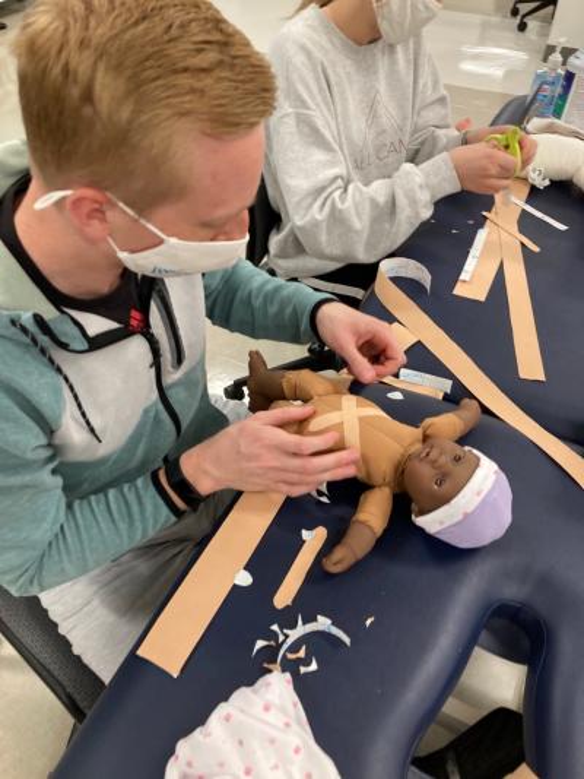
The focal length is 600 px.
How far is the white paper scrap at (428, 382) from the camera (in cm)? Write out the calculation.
Edges: (399, 371), (452, 387)
Physical span ~ 9.1 cm
Span in pixels = sqrt((452 - 399)**2 + (387 - 371)**2) = 55 px
Distance from the camera = focal length * physical span / span in pixels = 600 * 9.1 / 55 = 99.3 cm
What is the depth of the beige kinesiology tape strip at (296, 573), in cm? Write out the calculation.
Edges: (318, 526), (282, 608)
Physical span ~ 10.7 cm
Span in pixels = sqrt((318 - 282)**2 + (608 - 526)**2) = 90 px
Distance from the camera = focal length * physical span / span in pixels = 600 * 10.7 / 90 = 71.3 cm
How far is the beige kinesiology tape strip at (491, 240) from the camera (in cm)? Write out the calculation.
Edges: (520, 180), (467, 298)
Physical span ~ 25.5 cm
Span in pixels = sqrt((520 - 467)**2 + (298 - 180)**2) = 129 px
Distance from the camera = focal length * physical span / span in pixels = 600 * 25.5 / 129 = 118.6 cm
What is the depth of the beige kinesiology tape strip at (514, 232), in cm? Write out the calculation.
Edges: (482, 211), (539, 252)
Physical span ~ 14.8 cm
Span in pixels = sqrt((539 - 482)**2 + (252 - 211)**2) = 70 px
Distance from the camera = focal length * physical span / span in pixels = 600 * 14.8 / 70 = 126.9 cm
